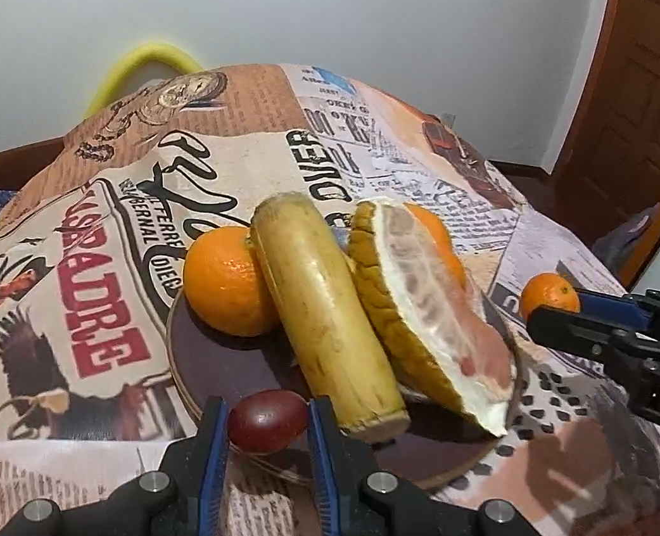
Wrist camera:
The camera sees the small dark red fruit at <268, 419> at a depth of eleven centimetres.
Of point <185, 48> and point <467, 357>, the more remote from the camera is point <185, 48>.
Between point <548, 315> and point <82, 208>, the object deeper in the scene is point <82, 208>.
Looking at point <531, 87> and point <446, 391>, what sits nearer the lens is point <446, 391>.
In this image, the depth of point <553, 203> is roughly one hundred ninety-six centimetres.
The segment joining point <467, 357> and the small dark red fruit at <268, 419> has a length of eight centimetres.
